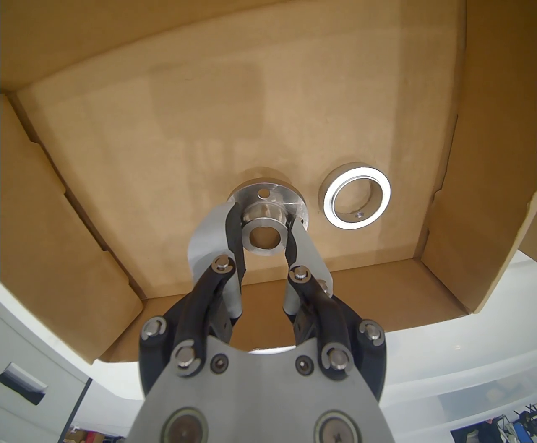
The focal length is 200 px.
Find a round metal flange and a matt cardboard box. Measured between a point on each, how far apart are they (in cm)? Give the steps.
Round metal flange: pixel (345, 174), depth ≈ 13.7 cm
Matt cardboard box: pixel (136, 114), depth ≈ 12.7 cm
Difference across the image ≈ 14.5 cm
Depth difference = 13.7 - 12.7 = 1.0 cm
Total distance = √(difference across the image² + depth difference²) = √(14.5² + 1.0²) = 14.5 cm
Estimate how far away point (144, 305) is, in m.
0.209
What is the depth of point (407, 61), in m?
0.114
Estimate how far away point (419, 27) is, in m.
0.105
